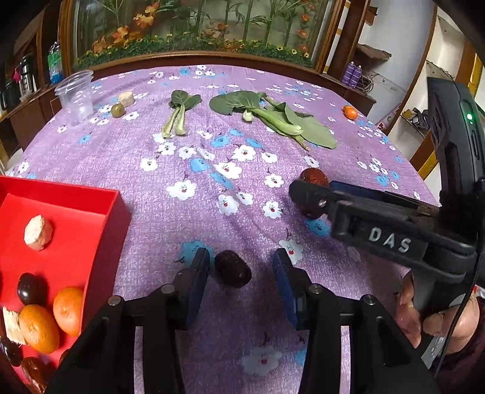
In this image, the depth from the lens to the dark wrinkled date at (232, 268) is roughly 4 inches.
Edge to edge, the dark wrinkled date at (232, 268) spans 1 inch.
